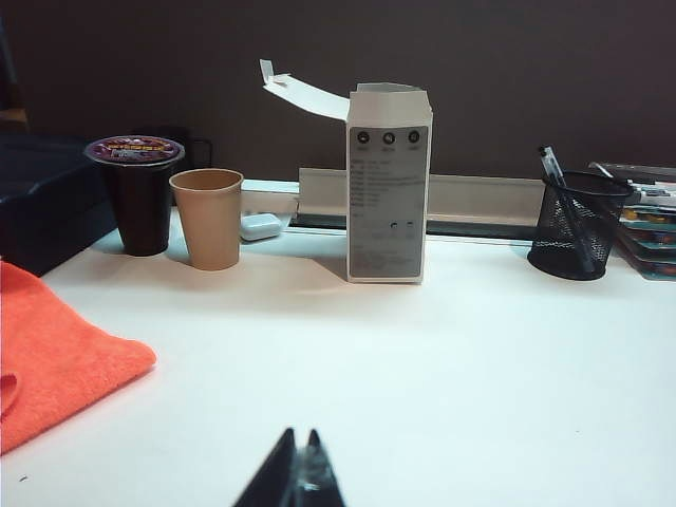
| the orange cloth at [54, 354] left-right relation to gripper | left |
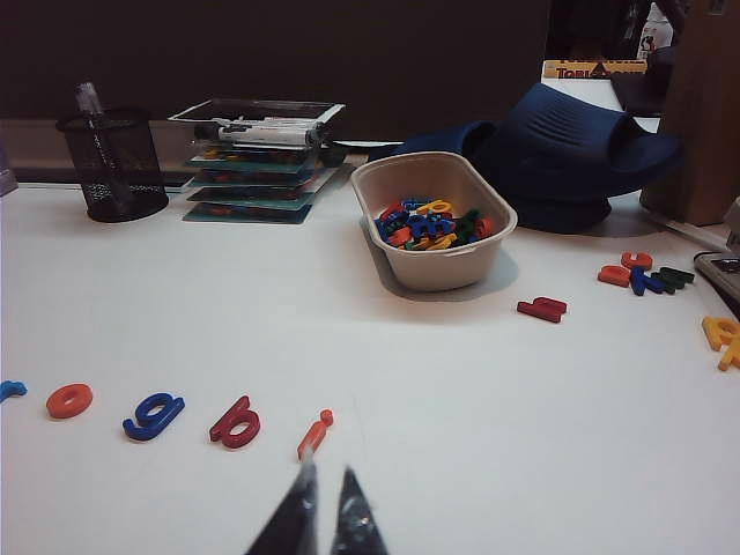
| the letter-filled bowl at [439, 268] left-right relation to gripper | right |
